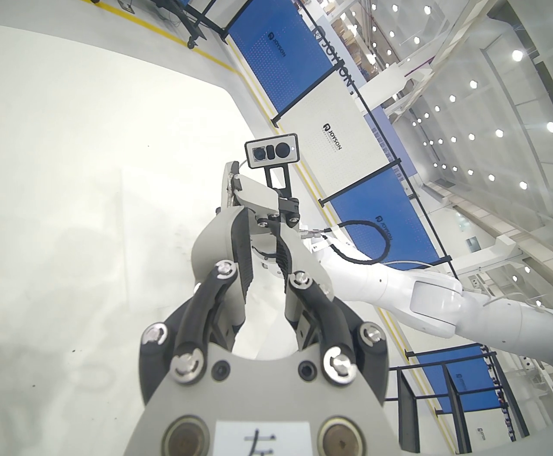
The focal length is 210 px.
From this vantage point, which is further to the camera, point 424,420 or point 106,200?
point 424,420

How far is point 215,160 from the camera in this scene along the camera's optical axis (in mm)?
455

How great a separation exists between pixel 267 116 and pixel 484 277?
18.029 feet

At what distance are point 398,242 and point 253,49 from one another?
321.2cm

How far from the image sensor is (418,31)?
195.06 inches

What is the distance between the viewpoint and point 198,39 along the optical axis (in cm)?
222.7

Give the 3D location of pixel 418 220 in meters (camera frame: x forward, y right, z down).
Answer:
(2.594, 1.762, -0.091)

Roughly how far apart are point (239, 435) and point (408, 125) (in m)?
7.909

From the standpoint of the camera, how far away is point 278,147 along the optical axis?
0.268 meters

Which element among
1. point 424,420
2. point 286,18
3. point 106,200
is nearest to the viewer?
point 106,200

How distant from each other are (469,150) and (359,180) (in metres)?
4.908

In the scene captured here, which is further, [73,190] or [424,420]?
[424,420]

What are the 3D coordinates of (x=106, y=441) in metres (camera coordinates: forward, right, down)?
(0.163, -0.157, 0.198)

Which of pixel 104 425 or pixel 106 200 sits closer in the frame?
pixel 104 425

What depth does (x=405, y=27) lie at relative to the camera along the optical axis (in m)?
5.077

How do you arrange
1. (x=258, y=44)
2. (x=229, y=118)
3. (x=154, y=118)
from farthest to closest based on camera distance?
(x=258, y=44) → (x=229, y=118) → (x=154, y=118)

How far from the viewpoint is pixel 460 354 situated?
282.2 cm

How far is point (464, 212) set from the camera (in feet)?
17.379

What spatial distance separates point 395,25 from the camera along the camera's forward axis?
516.8cm

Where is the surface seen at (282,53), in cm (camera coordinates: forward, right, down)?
(252.3, 8.2, -220.8)

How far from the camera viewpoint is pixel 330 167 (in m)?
2.810

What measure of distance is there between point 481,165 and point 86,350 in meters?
7.424

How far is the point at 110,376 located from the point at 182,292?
116 mm
